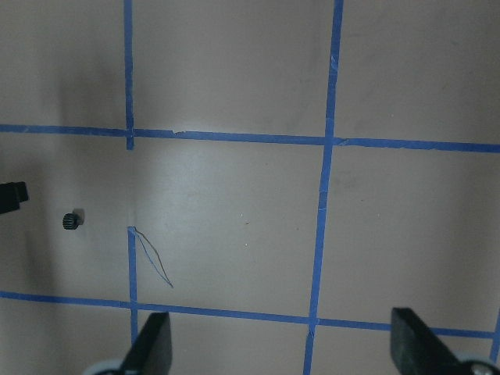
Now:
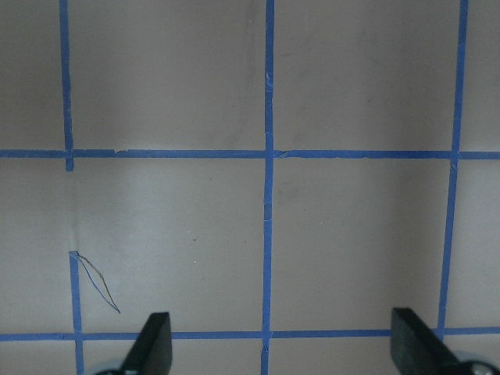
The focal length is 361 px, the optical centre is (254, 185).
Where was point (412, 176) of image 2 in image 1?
[484, 171]
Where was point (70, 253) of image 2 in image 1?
[129, 228]
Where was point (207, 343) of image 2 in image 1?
[254, 323]
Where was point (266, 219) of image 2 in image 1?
[321, 208]
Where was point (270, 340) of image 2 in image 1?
[316, 326]
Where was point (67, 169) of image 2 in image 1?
[128, 148]
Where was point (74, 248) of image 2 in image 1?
[132, 224]
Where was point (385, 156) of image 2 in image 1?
[455, 149]
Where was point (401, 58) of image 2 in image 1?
[485, 40]
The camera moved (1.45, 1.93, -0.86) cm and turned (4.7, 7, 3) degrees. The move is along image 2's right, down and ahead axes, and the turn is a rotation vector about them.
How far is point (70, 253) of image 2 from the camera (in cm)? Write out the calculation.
In image 1: (129, 228)
Lens distortion: small
Without the rotation = (129, 228) rotated by (-4.7, -7, -3) degrees = (78, 270)
Shift in y = 270 − 253 = 17 px
Pixels from centre = 270 − 185 = 85 px
Depth = (focal length × move down − pixels from centre × move ahead) / shift = (361 × 1.93 − 85 × (-0.86)) / 17 = (696.73 − (-73.1)) / 17 = 769.83 / 17 = 45.3 cm
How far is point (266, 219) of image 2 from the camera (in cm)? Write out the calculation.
In image 1: (321, 208)
Lens distortion: small
Without the rotation = (321, 208) rotated by (-4.7, -7, -3) degrees = (278, 235)
Shift in y = 235 − 219 = 16 px
Pixels from centre = 235 − 185 = 50 px
Depth = (focal length × move down − pixels from centre × move ahead) / shift = (361 × 1.93 − 50 × (-0.86)) / 16 = (696.73 − (-43)) / 16 = 739.73 / 16 = 46.2 cm
